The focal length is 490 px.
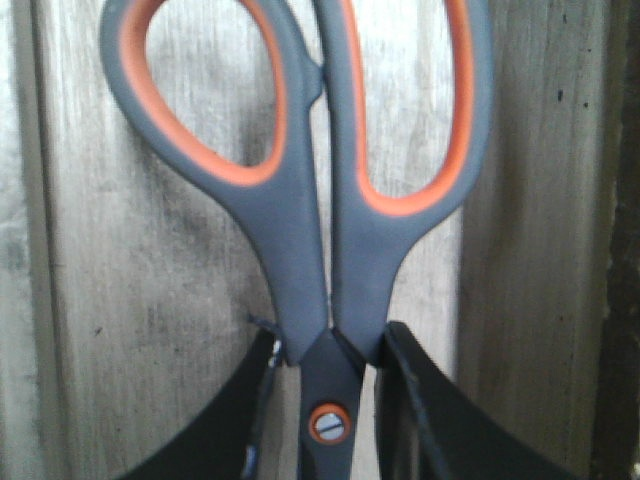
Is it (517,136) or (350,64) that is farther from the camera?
(517,136)

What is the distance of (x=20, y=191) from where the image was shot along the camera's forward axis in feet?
0.451

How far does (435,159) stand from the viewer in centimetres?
18.9

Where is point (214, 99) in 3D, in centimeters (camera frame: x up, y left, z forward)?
(4.2, 3.5, 15.7)

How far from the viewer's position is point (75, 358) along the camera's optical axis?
15.0 cm

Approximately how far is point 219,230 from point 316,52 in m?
0.066

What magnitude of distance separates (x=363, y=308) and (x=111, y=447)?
10.2cm

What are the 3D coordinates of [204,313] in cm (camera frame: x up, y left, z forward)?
(-2.8, 4.0, 16.3)

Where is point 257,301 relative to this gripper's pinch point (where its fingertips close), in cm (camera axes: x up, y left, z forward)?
(0.7, 2.4, 5.2)

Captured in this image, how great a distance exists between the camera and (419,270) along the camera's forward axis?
0.187 metres

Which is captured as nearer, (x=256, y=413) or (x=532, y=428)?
(x=256, y=413)

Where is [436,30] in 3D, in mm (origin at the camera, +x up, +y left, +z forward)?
(74, -42, 184)

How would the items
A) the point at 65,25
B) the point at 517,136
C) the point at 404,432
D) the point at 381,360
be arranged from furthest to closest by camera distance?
1. the point at 517,136
2. the point at 65,25
3. the point at 381,360
4. the point at 404,432

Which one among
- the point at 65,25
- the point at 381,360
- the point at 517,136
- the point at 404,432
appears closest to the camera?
the point at 404,432

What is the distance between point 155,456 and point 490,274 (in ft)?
0.530

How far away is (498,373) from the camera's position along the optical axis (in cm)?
20.7

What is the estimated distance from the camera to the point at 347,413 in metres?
0.117

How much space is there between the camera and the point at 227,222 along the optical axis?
0.163 m

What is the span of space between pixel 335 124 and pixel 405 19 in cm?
9.9

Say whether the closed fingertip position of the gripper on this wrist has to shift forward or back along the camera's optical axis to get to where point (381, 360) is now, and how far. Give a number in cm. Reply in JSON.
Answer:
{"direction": "back", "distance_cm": 2.1}

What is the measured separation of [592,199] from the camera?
0.218 meters

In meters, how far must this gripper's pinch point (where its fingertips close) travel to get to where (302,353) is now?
0.010

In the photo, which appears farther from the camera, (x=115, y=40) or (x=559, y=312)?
(x=559, y=312)

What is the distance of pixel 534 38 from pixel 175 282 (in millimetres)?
166

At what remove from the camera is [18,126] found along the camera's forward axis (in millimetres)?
136

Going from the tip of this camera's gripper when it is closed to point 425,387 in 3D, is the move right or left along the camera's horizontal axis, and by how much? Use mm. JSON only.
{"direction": "right", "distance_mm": 17}

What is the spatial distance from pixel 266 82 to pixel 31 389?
0.385 ft
